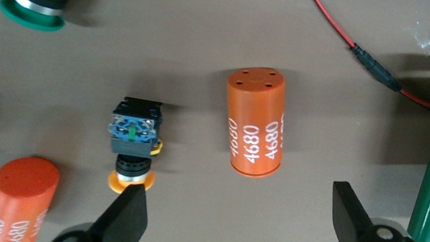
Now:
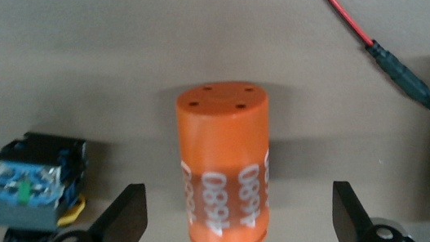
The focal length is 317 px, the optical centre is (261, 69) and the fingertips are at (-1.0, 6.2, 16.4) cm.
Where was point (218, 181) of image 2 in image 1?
[253, 130]
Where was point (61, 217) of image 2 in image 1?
[151, 150]
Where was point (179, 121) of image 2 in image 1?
[229, 93]
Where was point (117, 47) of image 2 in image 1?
[186, 44]
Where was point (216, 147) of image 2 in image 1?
[253, 110]
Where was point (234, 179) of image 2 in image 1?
[263, 129]
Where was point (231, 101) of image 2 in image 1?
[262, 82]
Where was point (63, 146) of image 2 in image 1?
[150, 106]
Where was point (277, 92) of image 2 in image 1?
[290, 75]
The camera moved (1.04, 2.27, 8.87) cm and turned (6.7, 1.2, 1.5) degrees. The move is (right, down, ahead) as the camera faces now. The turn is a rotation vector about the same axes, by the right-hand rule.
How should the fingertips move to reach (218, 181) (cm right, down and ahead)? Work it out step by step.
Match in image 1: (253, 130)
Lens distortion: small
Corrected for the turn = (253, 130) rotated by (-6.7, -1.2, -1.5) degrees = (248, 170)
Parallax in x = 248 − 218 = 30 px
Pixels from centre = 248 − 261 = -13 px
Depth = (focal length × move right − pixels from centre × move ahead) ÷ parallax = (317 × 1.04 − (-13) × 8.87) ÷ 30 = (329.68 − (-115.31)) ÷ 30 = 444.99 ÷ 30 = 14.8 cm
Right of the camera = (x − centre x) × depth ÷ focal length = (218 − 261) × 14.8 ÷ 317 = -2.0 cm
Down from the camera = (y − centre y) × depth ÷ focal length = (181 − 69) × 14.8 ÷ 317 = 5.2 cm
From the fingertips = (right, down, depth) − fingertips = (-2.0, 5.2, 14.8) − (-1.0, 6.2, 16.4) = (-1.0, -1.0, -1.6) cm
Between the fingers? maybe
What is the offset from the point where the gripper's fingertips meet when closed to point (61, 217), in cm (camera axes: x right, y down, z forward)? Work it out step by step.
Match in image 1: (151, 150)
Lens distortion: small
Corrected for the turn = (151, 150) rotated by (-6.7, -1.2, -1.5) degrees = (142, 195)
Parallax in x = 142 − 61 = 81 px
Pixels from centre = 142 − 261 = -119 px
Depth = (focal length × move right − pixels from centre × move ahead) ÷ parallax = (317 × 1.04 − (-119) × 8.87) ÷ 81 = (329.68 − (-1055.53)) ÷ 81 = 1385.21 ÷ 81 = 17.1 cm
Right of the camera ≈ -10.9 cm
Down from the camera ≈ 8.1 cm
From the fingertips = (right, down, depth) − fingertips = (-10.9, 8.1, 17.1) − (-1.0, 6.2, 16.4) = (-9.9, 1.9, 0.7) cm
Between the fingers? no
